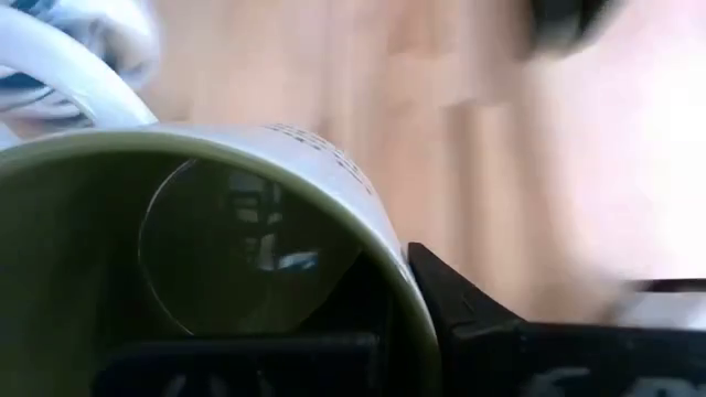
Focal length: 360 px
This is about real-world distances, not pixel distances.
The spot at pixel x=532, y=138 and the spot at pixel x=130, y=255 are 11.0in apart.
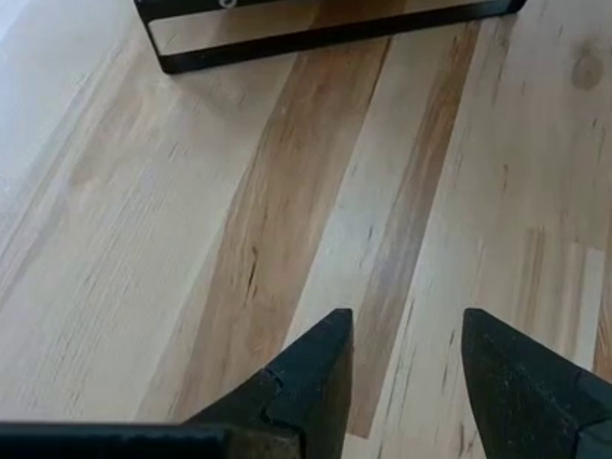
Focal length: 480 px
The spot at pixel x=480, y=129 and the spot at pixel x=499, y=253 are 2.6in apart.
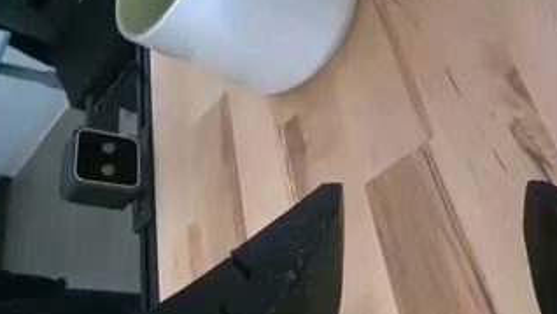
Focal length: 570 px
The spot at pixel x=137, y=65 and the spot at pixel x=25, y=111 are 119.3in apart.
